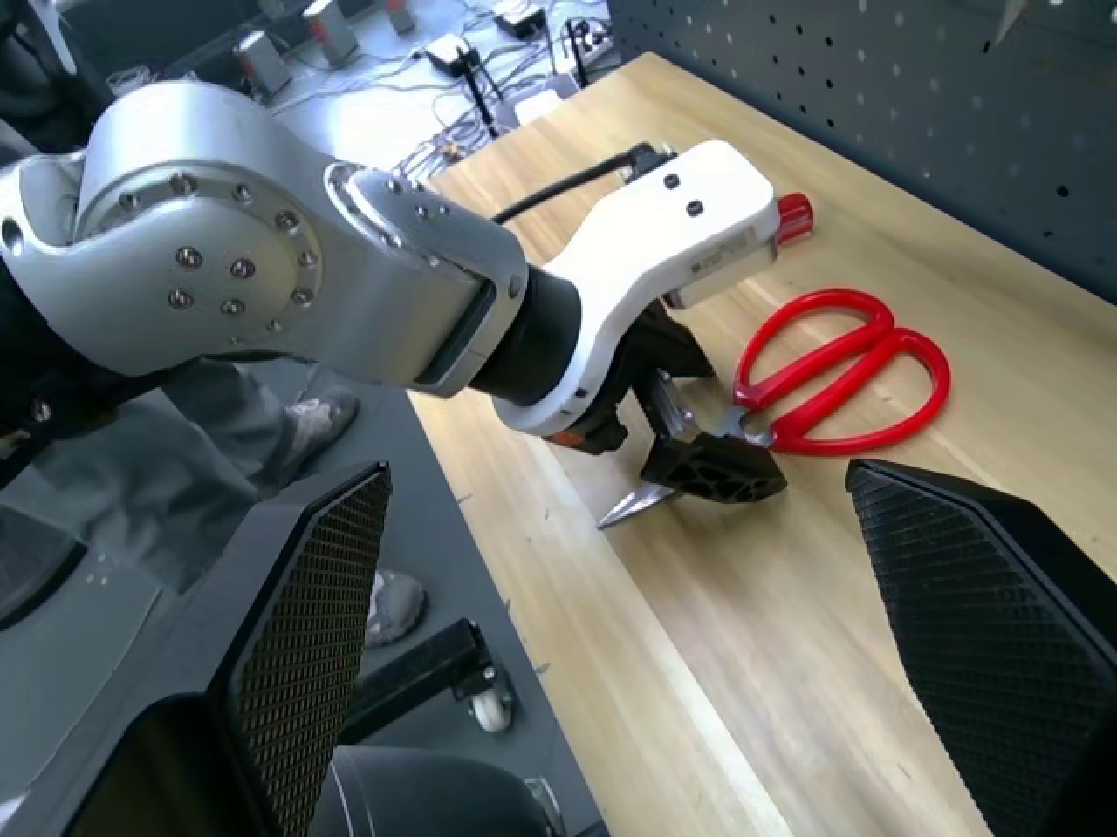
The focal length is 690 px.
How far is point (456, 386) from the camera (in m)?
0.226
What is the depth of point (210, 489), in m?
0.912
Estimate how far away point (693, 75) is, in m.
0.509
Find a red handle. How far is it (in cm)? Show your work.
Position in the image: (754, 396)
Edges: (734, 379), (877, 298)
Span in pixels = √((877 − 734)² + (379 − 298)²) = 164 px
Physical span ≈ 7.5 cm
Distance = focal length × physical span / span in pixels = 690 × 7.5 / 164 = 31.6 cm
